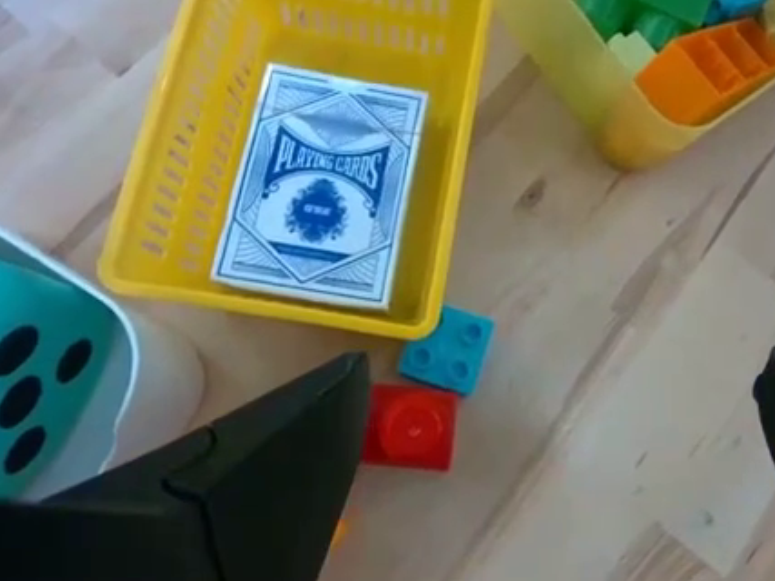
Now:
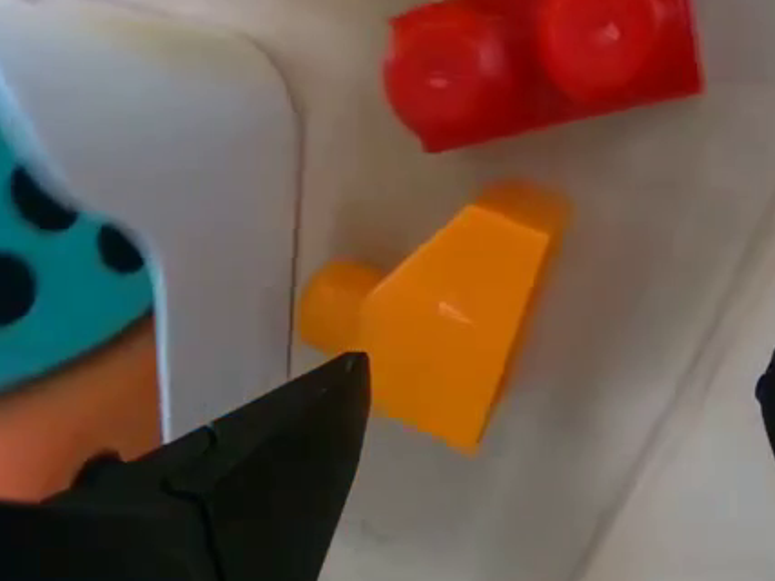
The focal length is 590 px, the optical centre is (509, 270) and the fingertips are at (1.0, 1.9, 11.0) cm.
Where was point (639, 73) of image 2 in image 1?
[424, 454]
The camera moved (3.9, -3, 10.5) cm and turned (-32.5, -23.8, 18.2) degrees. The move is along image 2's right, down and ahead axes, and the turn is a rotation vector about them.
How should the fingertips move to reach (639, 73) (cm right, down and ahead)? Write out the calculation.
In image 1: (424, 454)
Lens distortion: small
Without the rotation = (424, 454) rotated by (32.5, 23.8, -18.2) degrees = (684, 87)
Parallax in x = 684 - 639 = 45 px
Pixels from centre = 684 - 509 = 175 px
Depth = (focal length * move right - pixels from centre * move ahead) / parallax = (590 * 3.9 - 175 * 10.5) / 45 = (2301 - 1837.5) / 45 = 463.5 / 45 = 10.3 cm
Right of the camera = (x - centre x) * depth / focal length = (639 - 509) * 10.3 / 590 = 2.3 cm
Down from the camera = (y - centre y) * depth / focal length = (73 - 270) * 10.3 / 590 = -3.4 cm
Offset = (right, down, depth) - fingertips = (2.3, -3.4, 10.3) - (1.0, 1.9, 11.0) = (1.3, -5.3, -0.7) cm
Would closing now pinch that exact spot? no
